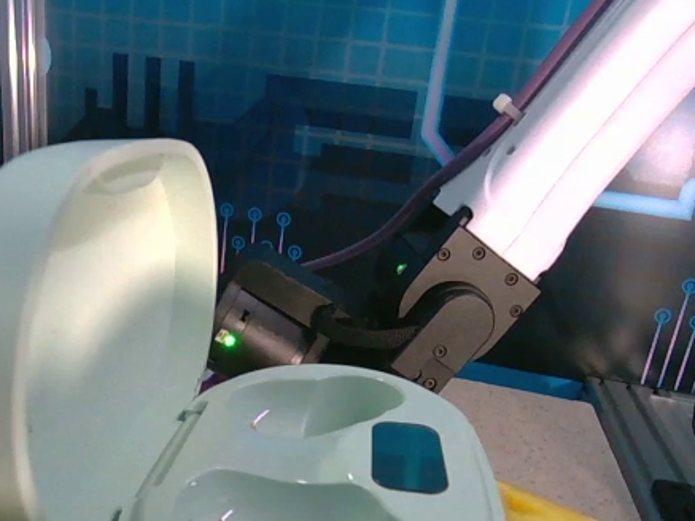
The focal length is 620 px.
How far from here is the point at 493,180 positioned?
305 millimetres

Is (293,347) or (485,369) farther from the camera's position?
(485,369)

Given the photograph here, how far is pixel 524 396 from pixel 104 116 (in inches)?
23.49

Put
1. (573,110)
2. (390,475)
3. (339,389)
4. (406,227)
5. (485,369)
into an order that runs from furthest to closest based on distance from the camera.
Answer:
(485,369) → (406,227) → (573,110) → (339,389) → (390,475)

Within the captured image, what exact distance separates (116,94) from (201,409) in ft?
2.477

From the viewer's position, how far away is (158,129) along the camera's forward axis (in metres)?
0.755

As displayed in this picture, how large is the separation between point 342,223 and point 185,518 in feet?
2.258

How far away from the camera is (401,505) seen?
0.200 feet

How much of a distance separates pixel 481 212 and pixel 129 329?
24.3 cm

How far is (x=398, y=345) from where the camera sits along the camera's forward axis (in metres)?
0.301

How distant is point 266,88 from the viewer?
72.1cm

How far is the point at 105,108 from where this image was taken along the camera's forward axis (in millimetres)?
759

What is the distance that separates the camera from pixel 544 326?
732mm

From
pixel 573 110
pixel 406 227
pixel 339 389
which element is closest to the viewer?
pixel 339 389

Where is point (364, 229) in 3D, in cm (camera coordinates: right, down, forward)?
(2.0, -3.6, 74.3)

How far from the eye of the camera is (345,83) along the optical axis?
70.6 centimetres

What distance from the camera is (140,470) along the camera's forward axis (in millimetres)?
70

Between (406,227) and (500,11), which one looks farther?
(500,11)

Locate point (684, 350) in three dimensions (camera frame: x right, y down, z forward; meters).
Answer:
(0.378, 0.101, 0.712)

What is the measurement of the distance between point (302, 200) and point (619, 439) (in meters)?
0.423

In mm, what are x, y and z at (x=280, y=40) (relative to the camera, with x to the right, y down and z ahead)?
(-76, -248, 706)

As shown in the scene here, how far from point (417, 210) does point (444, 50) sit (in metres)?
0.381

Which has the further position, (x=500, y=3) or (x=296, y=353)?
(x=500, y=3)
